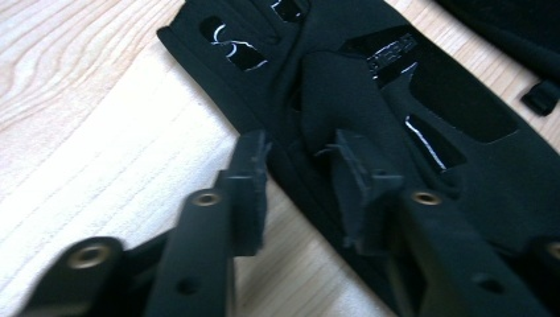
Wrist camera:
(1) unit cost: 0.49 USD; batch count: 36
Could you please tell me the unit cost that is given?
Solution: The unit cost is 0.49 USD.
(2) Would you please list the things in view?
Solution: A black fabric item, a dark gripper, a wood-grain surface and another dark item at the upper right.
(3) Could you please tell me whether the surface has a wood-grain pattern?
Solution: Yes, it does.
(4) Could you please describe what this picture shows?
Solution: A dark gripper is held over a black fabric item with glossy patches and thin whitish lines, which lies on a light wood-grain surface.
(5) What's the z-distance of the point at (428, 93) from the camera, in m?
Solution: 0.124 metres
